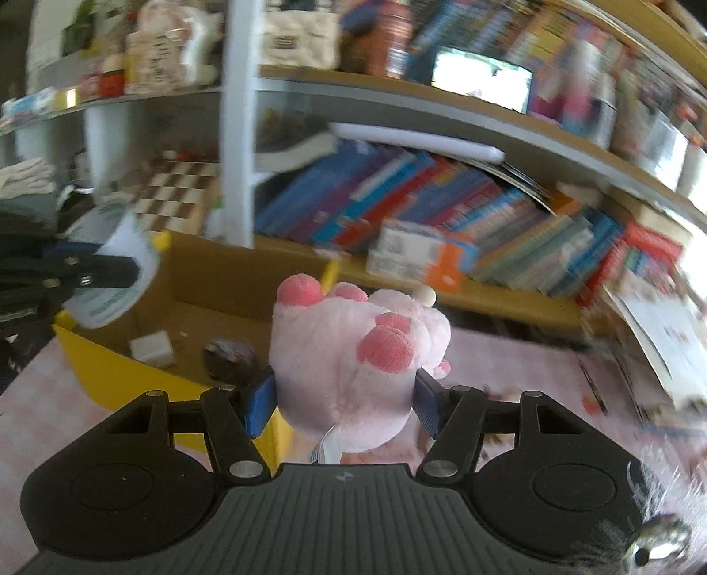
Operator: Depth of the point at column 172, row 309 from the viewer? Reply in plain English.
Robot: The point at column 172, row 309 appears at a camera distance of 433 mm.
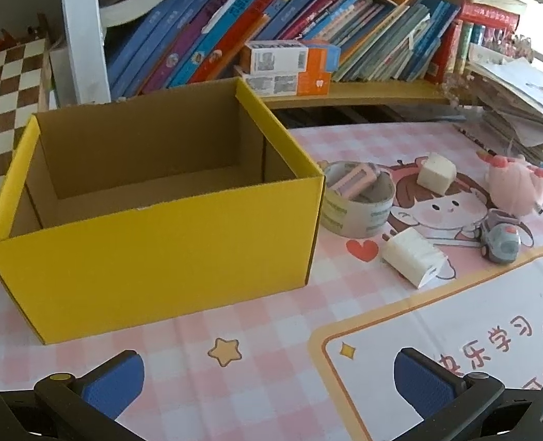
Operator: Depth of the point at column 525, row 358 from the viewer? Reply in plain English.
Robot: The point at column 525, row 358 appears at a camera distance of 282 mm.
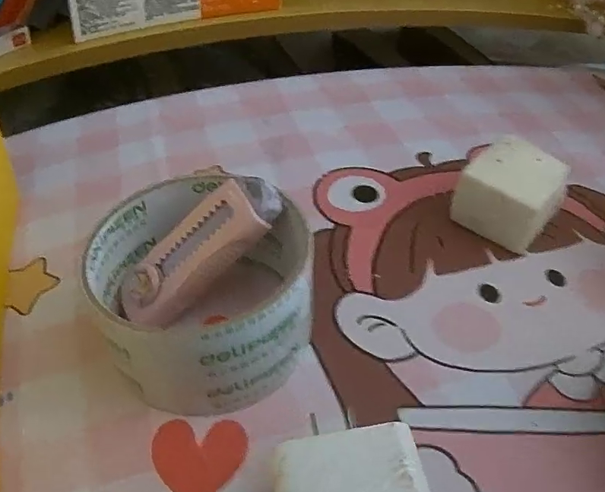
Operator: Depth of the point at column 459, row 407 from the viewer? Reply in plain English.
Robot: The point at column 459, row 407 appears at a camera distance of 190 mm.
